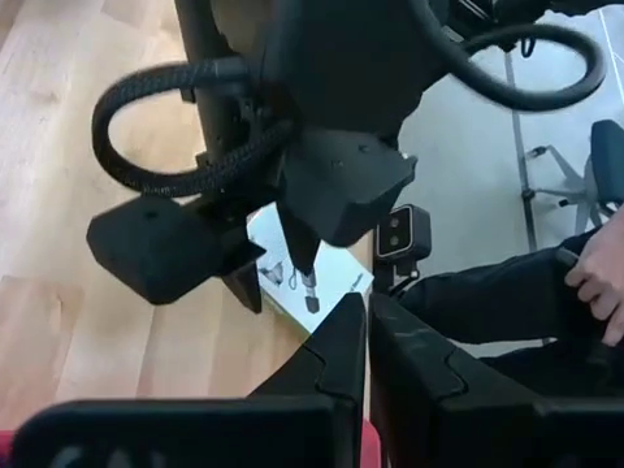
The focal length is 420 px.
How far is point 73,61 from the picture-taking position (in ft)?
1.01

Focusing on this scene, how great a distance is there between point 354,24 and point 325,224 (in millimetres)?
95

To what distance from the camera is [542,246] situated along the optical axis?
208.4 cm

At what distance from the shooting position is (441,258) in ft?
5.45

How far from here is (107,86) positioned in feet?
1.04

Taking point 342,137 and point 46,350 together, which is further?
point 46,350

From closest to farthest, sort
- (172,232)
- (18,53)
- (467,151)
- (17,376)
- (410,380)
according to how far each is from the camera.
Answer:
(410,380) < (172,232) < (17,376) < (18,53) < (467,151)

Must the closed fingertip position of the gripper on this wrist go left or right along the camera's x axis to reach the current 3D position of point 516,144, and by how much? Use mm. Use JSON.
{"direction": "right", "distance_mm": 1101}

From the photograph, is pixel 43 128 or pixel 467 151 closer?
pixel 43 128

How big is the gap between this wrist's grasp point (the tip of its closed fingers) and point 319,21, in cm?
7.9

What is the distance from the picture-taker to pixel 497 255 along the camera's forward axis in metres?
1.86

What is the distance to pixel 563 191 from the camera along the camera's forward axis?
2150 mm

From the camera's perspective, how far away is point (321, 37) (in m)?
0.12

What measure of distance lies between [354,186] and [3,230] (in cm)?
21.7

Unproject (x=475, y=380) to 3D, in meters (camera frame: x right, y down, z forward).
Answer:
(0.024, 0.022, 0.061)

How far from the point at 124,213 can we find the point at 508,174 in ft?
7.29

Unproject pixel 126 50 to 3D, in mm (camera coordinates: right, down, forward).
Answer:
(-145, -144, 334)

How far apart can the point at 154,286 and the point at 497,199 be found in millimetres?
2057

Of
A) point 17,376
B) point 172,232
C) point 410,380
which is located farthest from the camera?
point 17,376

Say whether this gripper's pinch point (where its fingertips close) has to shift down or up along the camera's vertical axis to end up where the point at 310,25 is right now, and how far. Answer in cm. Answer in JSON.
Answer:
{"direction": "up", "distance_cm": 7.7}

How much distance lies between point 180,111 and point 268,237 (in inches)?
4.90

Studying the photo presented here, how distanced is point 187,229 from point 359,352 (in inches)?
5.37

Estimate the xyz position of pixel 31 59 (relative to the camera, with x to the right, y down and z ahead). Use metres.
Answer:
(-0.192, -0.120, 0.295)

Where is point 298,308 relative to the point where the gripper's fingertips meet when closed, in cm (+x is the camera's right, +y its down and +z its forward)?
(-2.5, 3.8, 22.0)

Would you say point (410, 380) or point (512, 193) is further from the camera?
point (512, 193)

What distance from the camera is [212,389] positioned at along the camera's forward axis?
29.3 centimetres

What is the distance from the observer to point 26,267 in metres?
0.26
